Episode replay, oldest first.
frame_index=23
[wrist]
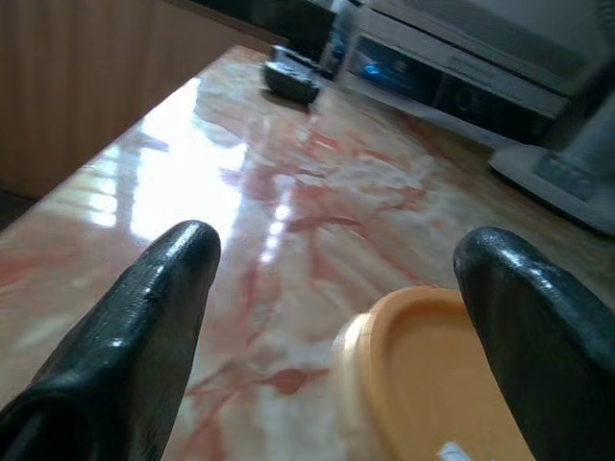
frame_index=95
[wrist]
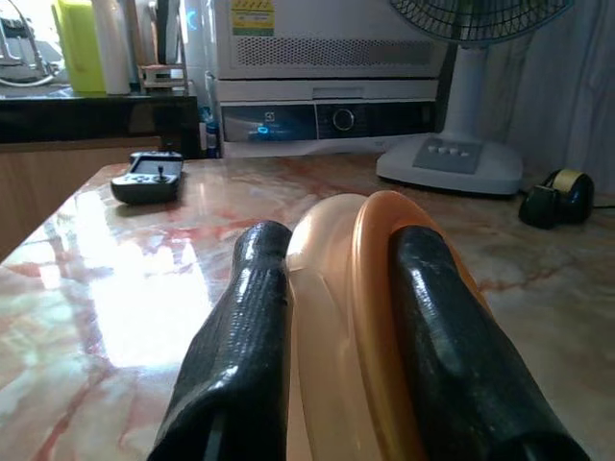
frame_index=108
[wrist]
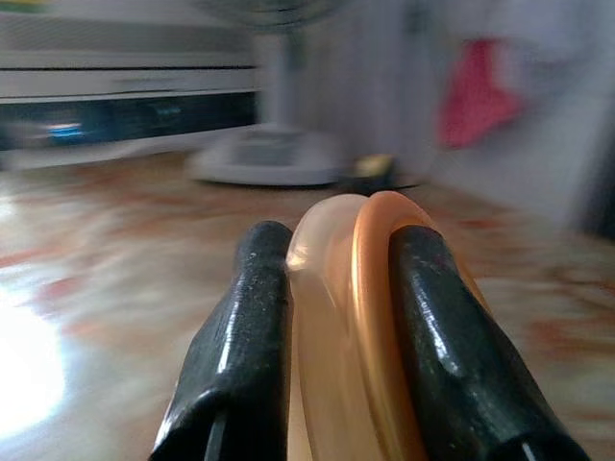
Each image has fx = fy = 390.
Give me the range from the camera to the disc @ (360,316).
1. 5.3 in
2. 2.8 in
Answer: 2. 2.8 in
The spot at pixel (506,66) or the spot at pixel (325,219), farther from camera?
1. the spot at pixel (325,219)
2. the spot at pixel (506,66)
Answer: 2. the spot at pixel (506,66)
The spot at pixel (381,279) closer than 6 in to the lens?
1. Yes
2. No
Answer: 1. Yes
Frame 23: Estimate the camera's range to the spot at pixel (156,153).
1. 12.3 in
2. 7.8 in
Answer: 1. 12.3 in
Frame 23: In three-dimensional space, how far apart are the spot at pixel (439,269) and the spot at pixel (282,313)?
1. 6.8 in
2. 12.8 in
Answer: 1. 6.8 in
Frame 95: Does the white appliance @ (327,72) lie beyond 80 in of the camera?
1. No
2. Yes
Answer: 1. No
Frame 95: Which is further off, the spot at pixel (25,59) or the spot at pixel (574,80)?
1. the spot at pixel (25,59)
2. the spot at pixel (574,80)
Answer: 1. the spot at pixel (25,59)
